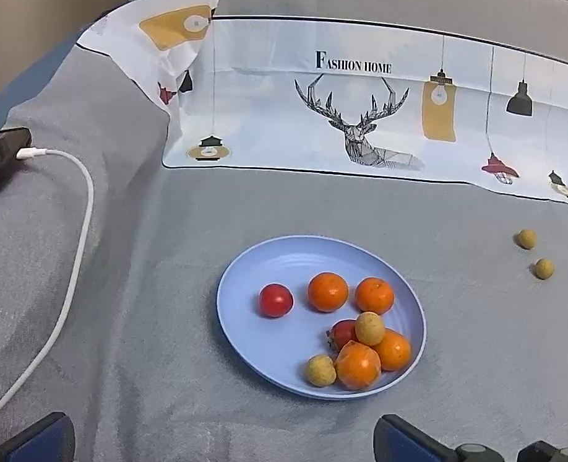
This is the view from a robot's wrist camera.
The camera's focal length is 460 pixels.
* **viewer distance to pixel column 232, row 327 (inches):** 15.6
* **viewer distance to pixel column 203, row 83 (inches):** 28.2
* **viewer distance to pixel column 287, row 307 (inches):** 16.4
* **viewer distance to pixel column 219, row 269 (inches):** 18.6
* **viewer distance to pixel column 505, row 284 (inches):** 20.0
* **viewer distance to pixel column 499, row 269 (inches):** 20.8
